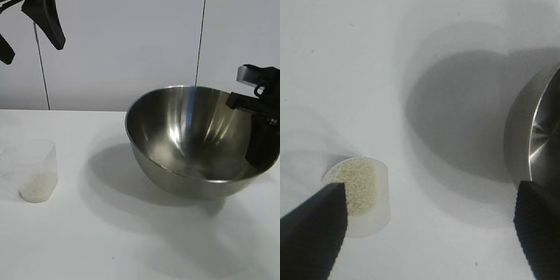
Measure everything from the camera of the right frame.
<question>Is it the surface at <537, 190> or the surface at <467, 91> that's farther from the camera?</question>
<answer>The farther one is the surface at <467, 91>.</answer>
<question>How far does the rice @ <358, 184> lie from the point of view of this shot? A rough figure will do.</question>
<answer>It's about 14 inches away.</answer>
<question>From the camera, how far is the surface at <436, 99>? A rough figure will do.</question>
<answer>Looks like 15 inches.</answer>
